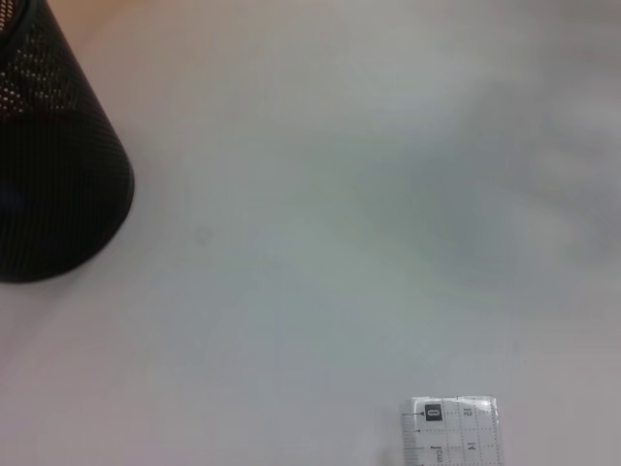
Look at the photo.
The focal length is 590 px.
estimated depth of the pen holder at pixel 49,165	19.0 cm
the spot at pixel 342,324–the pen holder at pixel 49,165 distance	11.5 cm
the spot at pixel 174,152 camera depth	25.7 cm
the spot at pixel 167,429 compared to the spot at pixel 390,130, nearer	the spot at pixel 167,429
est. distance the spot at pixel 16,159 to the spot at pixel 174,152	8.6 cm
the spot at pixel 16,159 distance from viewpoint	17.8 cm
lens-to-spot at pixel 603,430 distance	20.2 cm
